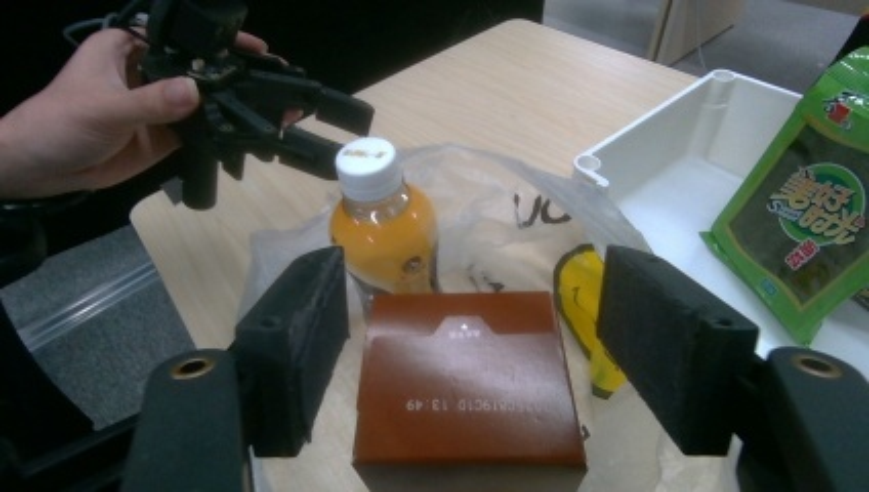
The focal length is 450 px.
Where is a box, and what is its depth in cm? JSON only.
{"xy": [466, 378], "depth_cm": 10.7}
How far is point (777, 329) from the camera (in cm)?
30.6
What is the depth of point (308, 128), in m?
0.534
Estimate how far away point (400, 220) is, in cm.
22.4
